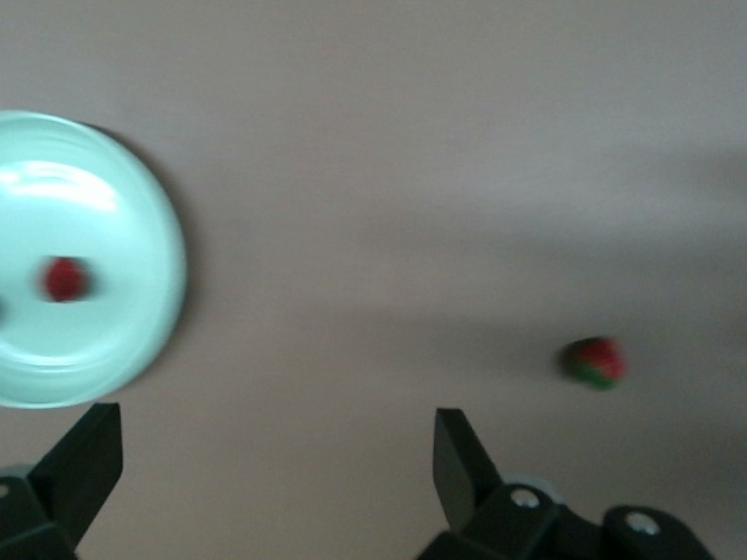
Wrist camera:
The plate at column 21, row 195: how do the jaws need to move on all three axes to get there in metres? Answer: 0.19 m left; 0.07 m up; 0.21 m forward.
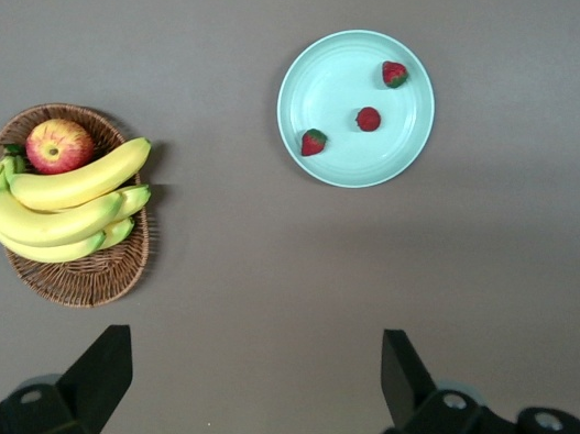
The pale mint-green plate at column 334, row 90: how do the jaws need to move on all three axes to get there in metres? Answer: 0.07 m right; 0.16 m up; 0.41 m forward.
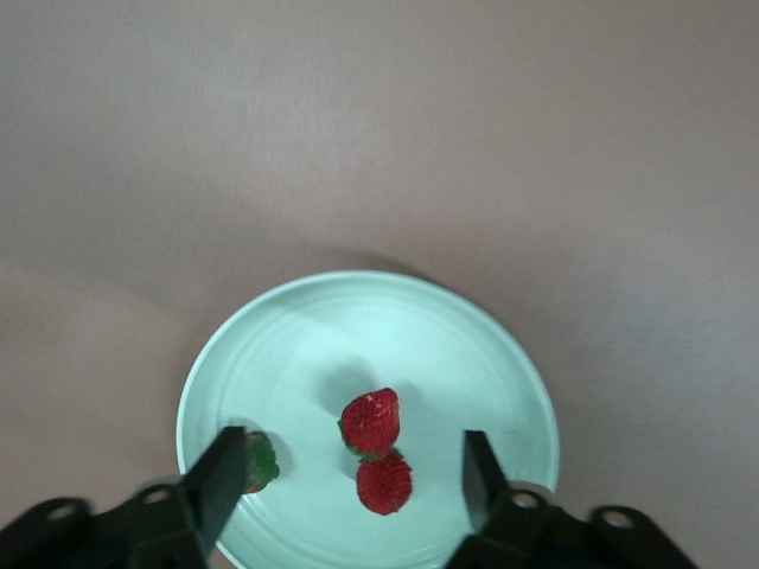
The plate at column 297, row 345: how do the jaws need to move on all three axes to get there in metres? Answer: 0.04 m left; 0.02 m up; 0.08 m forward.
